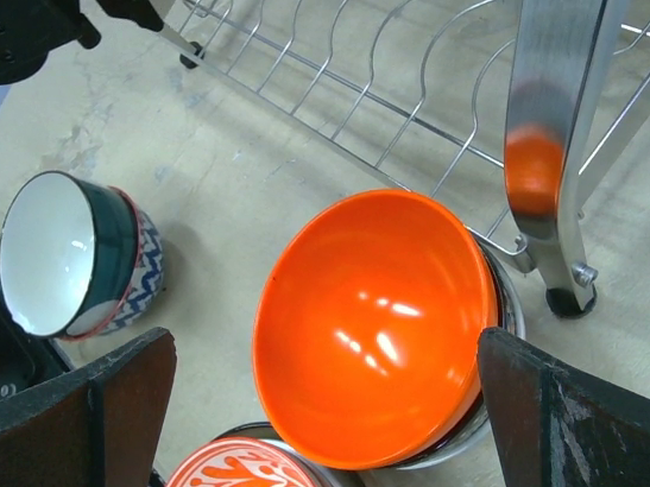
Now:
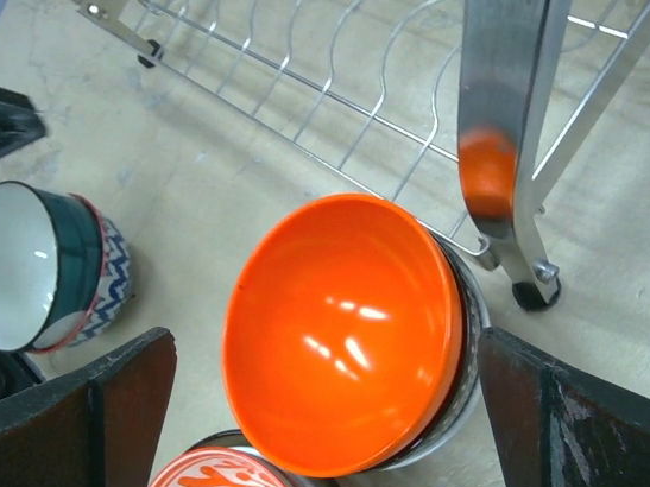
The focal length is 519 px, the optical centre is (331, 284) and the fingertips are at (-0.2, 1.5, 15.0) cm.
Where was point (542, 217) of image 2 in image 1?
[580, 223]
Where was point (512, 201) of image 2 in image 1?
[557, 198]
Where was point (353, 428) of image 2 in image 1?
[380, 423]
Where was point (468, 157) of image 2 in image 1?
[515, 153]
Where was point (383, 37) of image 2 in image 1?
[422, 42]
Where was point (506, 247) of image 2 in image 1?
[546, 249]
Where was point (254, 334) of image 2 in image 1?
[286, 326]
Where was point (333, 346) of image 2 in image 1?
[364, 341]
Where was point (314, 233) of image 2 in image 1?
[350, 227]
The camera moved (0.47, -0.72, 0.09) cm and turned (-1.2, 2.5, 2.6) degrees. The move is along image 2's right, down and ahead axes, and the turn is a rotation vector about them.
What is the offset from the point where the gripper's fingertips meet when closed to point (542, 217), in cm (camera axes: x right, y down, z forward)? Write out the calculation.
Same point in image 1: (580, 223)
Lens distortion: small, but the parallax is too slight for a reliable depth
Estimated depth ≈ 27.3 cm
Right of the camera = (x − centre x) × depth / focal length = (542 − 331) × 27.3 / 519 = 11.1 cm
Down from the camera = (y − centre y) × depth / focal length = (217 − 284) × 27.3 / 519 = -3.5 cm
From the fingertips = (right, down, depth) − fingertips = (11.1, -3.5, 27.3) − (-0.2, 1.5, 15.0) = (11.3, -5.0, 12.3) cm
If I closed now, would that point be between the fingertips? no
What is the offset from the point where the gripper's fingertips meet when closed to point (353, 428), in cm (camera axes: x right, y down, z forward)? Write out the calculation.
Same point in image 1: (380, 423)
Lens distortion: small
With the camera's turn undone = (380, 423) rotated by (1.2, -2.5, -2.6) degrees = (363, 409)
Disparity in y = 409 − 428 = -19 px
Pixels from centre = 409 − 284 = 125 px
Depth = (focal length × move down − pixels from centre × move ahead) / disparity = (519 × (-0.72) − 125 × 0.09) / (-19) = (-373.68 − 11.25) / (-19) = -384.93 / (-19) = 20.3 cm
Right of the camera = (x − centre x) × depth / focal length = (353 − 331) × 20.3 / 519 = 0.9 cm
Down from the camera = (y − centre y) × depth / focal length = (428 − 284) × 20.3 / 519 = 5.6 cm
From the fingertips = (right, down, depth) − fingertips = (0.9, 5.6, 20.3) − (-0.2, 1.5, 15.0) = (1.1, 4.1, 5.3) cm
If I closed now, would that point be between the fingertips? no
